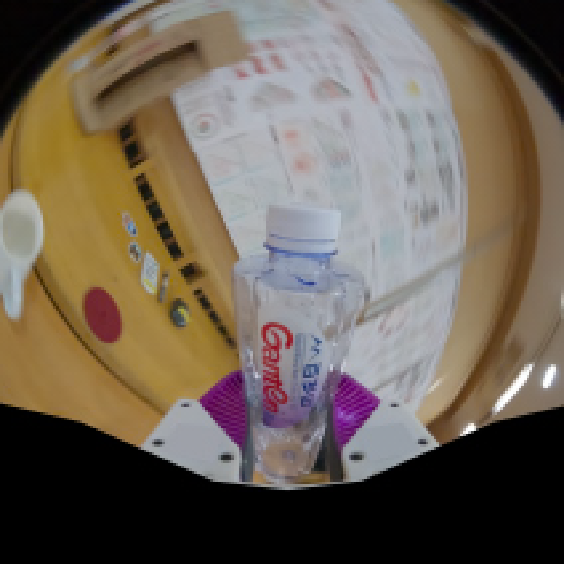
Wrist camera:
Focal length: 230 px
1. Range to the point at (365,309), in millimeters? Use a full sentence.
The camera is separated from the point at (365,309) by 1043 millimeters.
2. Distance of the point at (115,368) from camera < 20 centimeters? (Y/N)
N.
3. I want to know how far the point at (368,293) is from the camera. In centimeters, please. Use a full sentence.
The distance between the lens and the point at (368,293) is 99.6 centimeters.
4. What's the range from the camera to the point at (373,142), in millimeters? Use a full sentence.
Along the camera's viewing axis, the point at (373,142) is 670 millimeters out.
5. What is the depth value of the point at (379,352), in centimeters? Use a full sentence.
The distance from the camera to the point at (379,352) is 127.2 centimeters.
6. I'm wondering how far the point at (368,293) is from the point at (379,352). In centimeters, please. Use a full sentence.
The point at (379,352) and the point at (368,293) are 50.3 centimeters apart.
